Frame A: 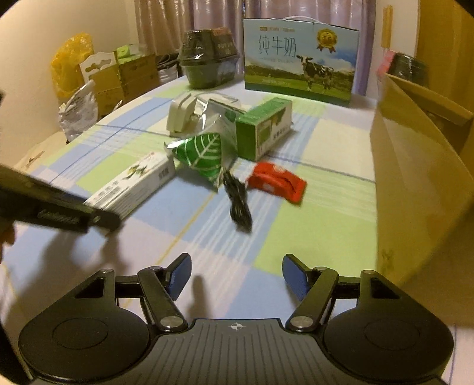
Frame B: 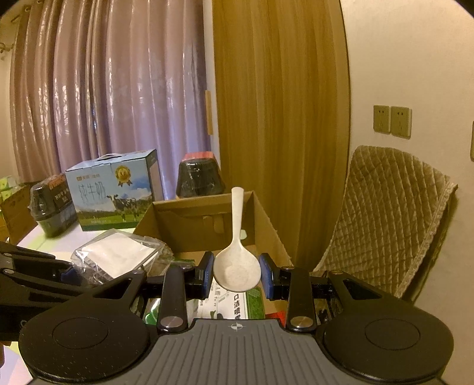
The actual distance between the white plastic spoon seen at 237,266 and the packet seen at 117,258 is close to 102 mm.
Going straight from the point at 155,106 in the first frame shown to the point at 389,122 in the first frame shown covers 490 mm.
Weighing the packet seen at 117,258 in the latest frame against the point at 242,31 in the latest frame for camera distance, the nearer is the packet seen at 117,258 in the latest frame.
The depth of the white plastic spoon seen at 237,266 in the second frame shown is 143 mm.
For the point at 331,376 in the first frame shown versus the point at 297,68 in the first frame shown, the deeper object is the point at 297,68 in the first frame shown.
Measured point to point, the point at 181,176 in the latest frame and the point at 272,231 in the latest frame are 313 mm apart.
